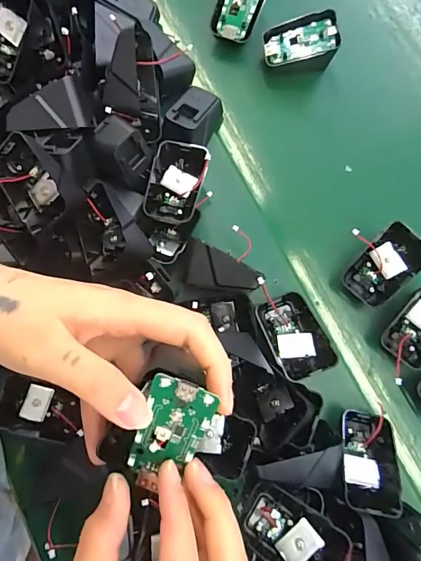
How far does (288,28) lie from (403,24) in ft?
0.430

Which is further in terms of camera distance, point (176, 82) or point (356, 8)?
point (356, 8)

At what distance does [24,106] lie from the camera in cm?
30.4

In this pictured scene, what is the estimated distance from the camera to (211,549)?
180mm

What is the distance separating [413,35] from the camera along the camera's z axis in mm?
418

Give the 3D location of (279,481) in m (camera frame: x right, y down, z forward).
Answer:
(0.049, 0.146, 0.295)

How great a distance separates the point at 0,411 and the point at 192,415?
0.196 metres

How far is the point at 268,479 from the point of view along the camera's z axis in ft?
0.961

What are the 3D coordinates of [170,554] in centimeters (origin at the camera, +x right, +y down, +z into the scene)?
(-1.8, 11.8, 17.3)

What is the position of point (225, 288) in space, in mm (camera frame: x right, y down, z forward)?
(11, 6, 324)

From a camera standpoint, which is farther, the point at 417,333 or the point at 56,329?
the point at 417,333

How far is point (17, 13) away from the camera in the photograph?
305 millimetres

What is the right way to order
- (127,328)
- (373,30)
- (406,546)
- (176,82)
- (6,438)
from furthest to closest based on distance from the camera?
(373,30), (176,82), (6,438), (406,546), (127,328)

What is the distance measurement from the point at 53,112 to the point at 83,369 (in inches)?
8.71

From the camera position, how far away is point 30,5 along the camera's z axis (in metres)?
0.290

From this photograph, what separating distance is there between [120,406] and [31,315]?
0.194ft

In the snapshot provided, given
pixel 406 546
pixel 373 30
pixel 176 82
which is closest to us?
pixel 406 546

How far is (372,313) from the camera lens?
372mm

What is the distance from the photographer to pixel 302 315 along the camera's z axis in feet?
1.099

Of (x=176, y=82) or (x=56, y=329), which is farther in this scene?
(x=176, y=82)

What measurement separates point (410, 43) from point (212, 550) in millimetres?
479

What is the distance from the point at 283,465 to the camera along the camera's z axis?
291 mm
